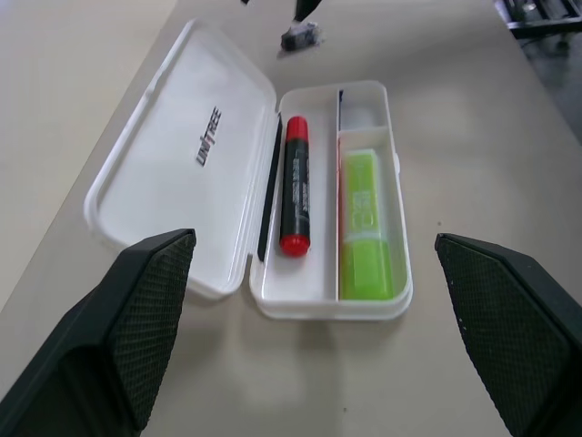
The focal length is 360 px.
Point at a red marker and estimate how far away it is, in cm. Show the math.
Location: (295, 185)
Endpoints: (283, 187), (308, 187)
Apparent size = 308 − 283 = 25 px
Physical size ≈ 1.8 cm
Depth = focal length × physical size ÷ apparent size = 360 × 1.8 ÷ 25 = 25.9 cm
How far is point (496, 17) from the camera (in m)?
0.355
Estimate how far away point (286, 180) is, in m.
0.255
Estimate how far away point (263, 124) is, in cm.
29.7
